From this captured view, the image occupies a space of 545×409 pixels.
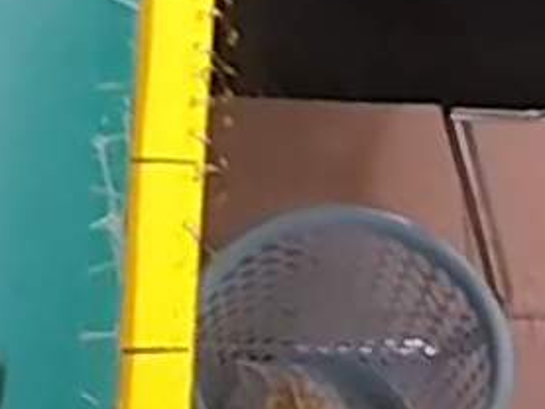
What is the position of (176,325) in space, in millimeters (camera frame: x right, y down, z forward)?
(-32, 40, 396)

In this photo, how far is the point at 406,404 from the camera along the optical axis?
1182 mm

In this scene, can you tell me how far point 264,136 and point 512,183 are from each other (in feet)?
0.94

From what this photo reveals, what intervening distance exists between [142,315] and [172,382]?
0.03m

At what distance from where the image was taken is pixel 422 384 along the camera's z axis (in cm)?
118.5

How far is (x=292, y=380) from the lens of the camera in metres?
1.15

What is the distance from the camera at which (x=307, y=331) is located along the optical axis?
119.4 cm

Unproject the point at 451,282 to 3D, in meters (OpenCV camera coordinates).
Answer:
(0.155, 0.067, 1.032)

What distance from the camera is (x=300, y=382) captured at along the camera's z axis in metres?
1.15

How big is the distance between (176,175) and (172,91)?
0.04 metres

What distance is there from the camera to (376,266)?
1.17 meters

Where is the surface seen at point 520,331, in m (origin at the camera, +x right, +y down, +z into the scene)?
(0.268, 0.137, 1.290)

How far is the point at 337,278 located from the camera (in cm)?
117.8

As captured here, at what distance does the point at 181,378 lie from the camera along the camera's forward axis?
0.39 meters

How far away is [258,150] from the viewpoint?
4.488ft
